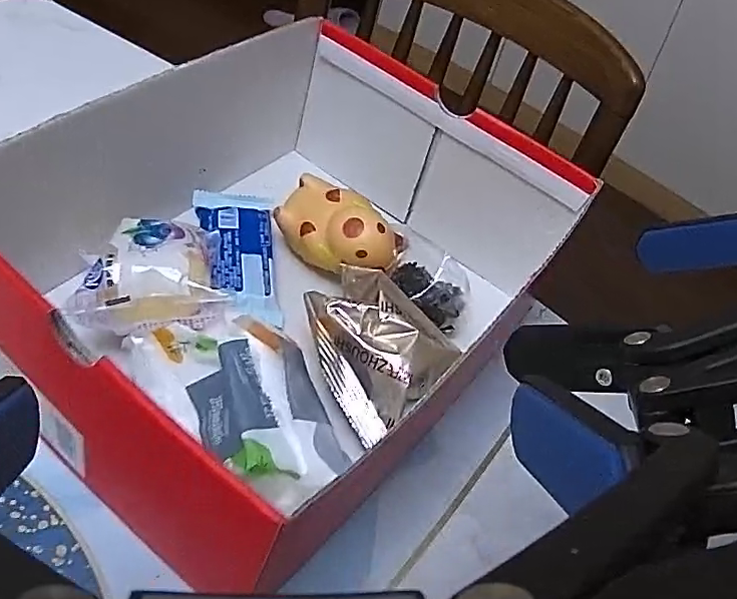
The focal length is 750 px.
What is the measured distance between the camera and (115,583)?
0.979 ft

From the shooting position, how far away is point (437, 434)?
1.306ft

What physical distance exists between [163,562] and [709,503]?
0.274 meters

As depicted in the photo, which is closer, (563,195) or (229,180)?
(563,195)

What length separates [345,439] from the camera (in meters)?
0.377

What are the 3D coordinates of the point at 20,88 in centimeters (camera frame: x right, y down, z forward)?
(-26.4, -15.7, 51.1)

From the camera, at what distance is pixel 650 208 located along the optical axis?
2.010 m

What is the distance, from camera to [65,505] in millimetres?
316

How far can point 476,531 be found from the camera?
0.364 meters

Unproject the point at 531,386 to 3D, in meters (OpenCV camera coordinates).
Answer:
(0.031, 0.017, 0.142)

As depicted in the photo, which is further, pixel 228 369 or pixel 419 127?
pixel 419 127

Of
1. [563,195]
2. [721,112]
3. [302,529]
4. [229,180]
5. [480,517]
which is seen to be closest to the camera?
[302,529]

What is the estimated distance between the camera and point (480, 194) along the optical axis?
45.5cm

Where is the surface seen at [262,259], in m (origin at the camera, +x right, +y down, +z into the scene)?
(-0.061, -0.023, 0.431)

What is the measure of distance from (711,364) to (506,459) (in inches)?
10.03

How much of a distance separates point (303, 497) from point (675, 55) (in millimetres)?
1783

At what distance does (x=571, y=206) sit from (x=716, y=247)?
18.3 cm

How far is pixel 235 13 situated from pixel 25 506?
2207mm

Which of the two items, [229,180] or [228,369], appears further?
[229,180]

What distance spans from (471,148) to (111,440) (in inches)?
10.77

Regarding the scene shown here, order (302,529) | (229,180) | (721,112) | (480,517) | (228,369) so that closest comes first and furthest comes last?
(302,529) < (228,369) < (480,517) < (229,180) < (721,112)

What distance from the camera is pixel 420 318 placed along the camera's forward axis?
383mm

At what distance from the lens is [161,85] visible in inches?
14.73
